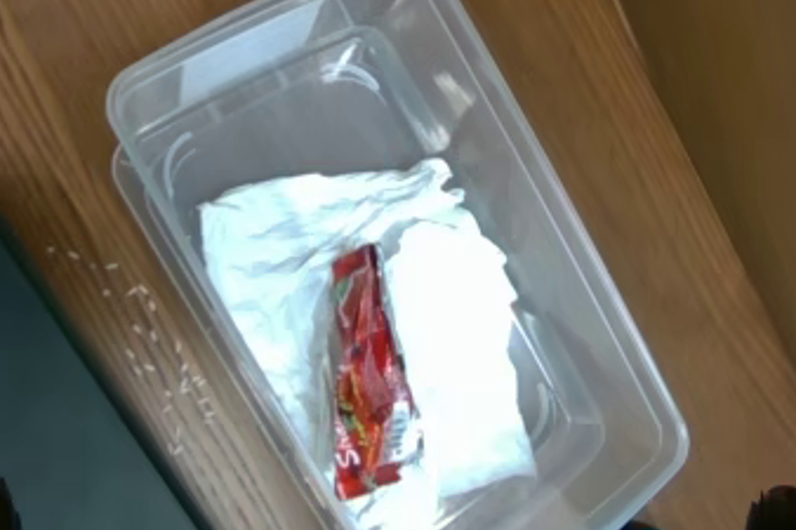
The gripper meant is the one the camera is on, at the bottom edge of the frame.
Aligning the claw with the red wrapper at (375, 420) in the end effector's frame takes 1 centimeter left and 19 centimeters down.
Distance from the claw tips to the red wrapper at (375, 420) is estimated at 32 centimeters.
